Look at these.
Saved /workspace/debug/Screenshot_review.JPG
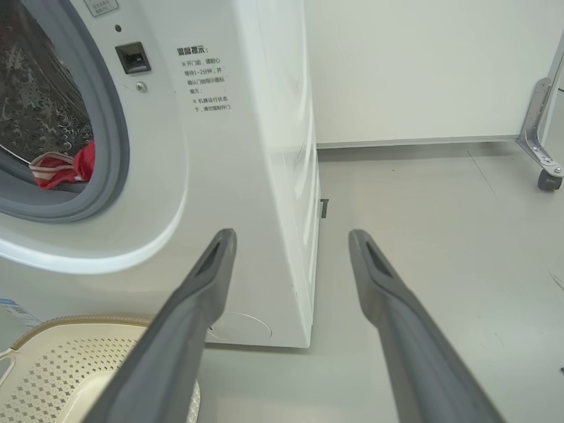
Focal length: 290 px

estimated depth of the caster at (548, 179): 711 millimetres
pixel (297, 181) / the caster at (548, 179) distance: 711 millimetres
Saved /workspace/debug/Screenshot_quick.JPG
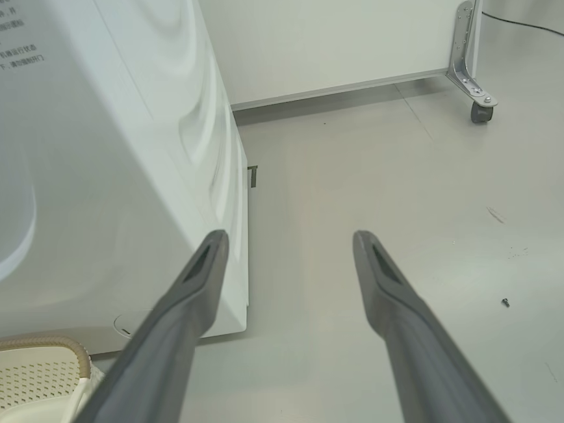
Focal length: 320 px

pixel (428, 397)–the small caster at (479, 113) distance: 878 millimetres
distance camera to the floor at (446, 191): 657 millimetres
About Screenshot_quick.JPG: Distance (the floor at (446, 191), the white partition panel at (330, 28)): 455 millimetres
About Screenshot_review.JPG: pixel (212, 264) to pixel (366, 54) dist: 798 millimetres
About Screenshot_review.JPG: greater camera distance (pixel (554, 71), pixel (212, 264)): pixel (554, 71)
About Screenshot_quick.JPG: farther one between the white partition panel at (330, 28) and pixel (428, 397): the white partition panel at (330, 28)
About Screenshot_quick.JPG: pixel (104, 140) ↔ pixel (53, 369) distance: 369 millimetres
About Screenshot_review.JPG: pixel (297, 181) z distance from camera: 409 millimetres
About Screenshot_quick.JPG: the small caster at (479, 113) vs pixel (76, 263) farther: the small caster at (479, 113)
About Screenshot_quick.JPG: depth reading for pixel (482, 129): 781 millimetres
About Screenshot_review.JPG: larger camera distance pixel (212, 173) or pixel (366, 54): pixel (366, 54)
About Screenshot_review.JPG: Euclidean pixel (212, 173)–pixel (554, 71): 892 millimetres
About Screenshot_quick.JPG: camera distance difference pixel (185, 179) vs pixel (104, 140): 99 millimetres
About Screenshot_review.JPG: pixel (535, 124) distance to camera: 776 millimetres
